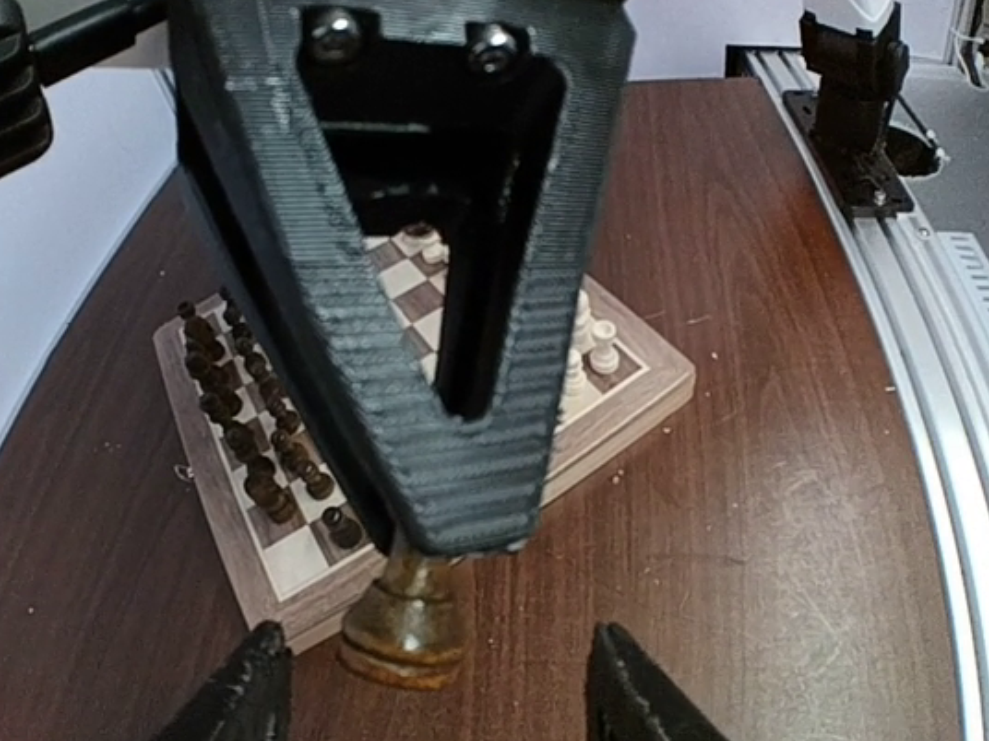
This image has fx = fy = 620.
Along the tool axis, the chessboard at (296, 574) sits beyond the tool tip by 164 millimetres.
To line up with the chessboard, the gripper must shift left.
